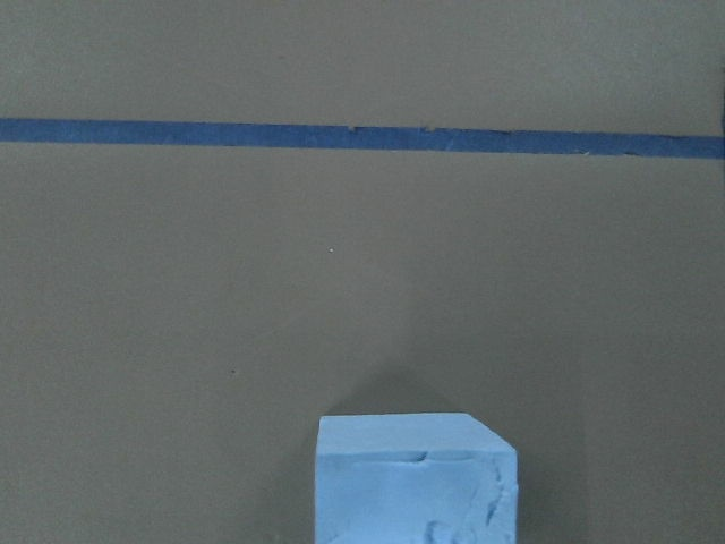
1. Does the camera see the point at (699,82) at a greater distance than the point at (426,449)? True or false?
true
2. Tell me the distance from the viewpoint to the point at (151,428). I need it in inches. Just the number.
8.2
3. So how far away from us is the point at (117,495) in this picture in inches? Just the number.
8.1
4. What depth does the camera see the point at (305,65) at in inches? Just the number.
8.9
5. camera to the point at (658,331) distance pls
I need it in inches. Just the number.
8.7
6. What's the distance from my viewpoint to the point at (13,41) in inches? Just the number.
8.7
